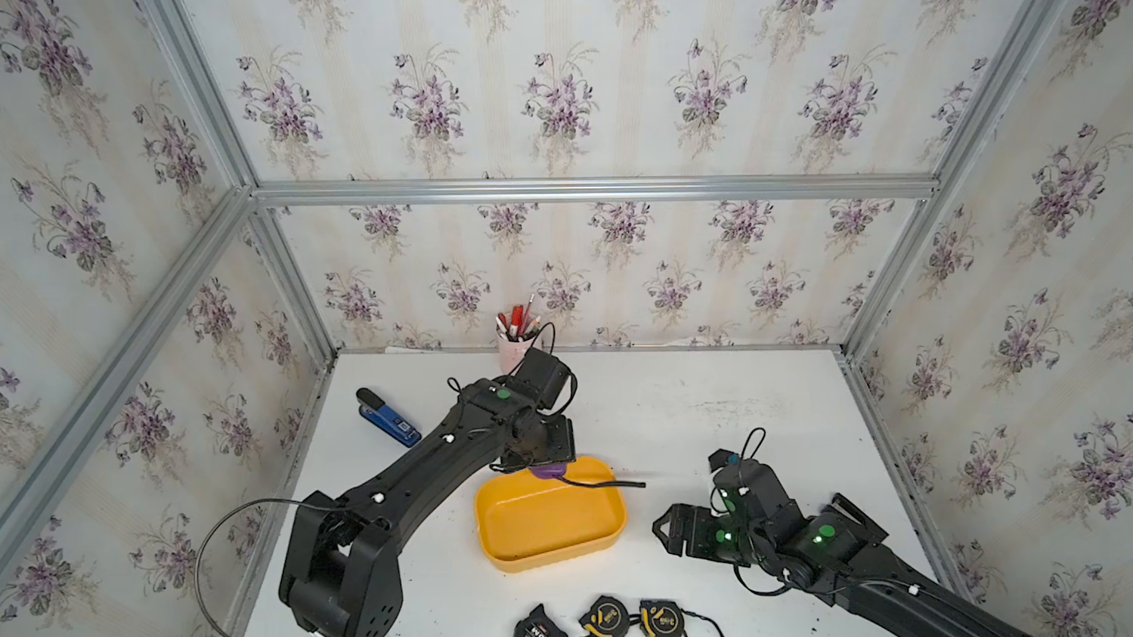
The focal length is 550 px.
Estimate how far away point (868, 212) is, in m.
1.03
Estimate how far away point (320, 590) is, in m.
0.48
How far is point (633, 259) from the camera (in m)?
1.11
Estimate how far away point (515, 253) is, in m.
1.09
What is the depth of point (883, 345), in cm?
119.2
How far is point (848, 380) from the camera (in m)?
1.21
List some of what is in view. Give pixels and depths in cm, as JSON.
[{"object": "blue black stapler", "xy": [373, 408], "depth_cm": 106.8}, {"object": "red pens in cup", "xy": [519, 327], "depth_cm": 114.0}]
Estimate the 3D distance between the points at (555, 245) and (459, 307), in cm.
25.6
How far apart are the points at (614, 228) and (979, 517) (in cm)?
81.1
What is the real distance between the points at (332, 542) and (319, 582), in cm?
3.5
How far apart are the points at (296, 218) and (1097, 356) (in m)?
1.26
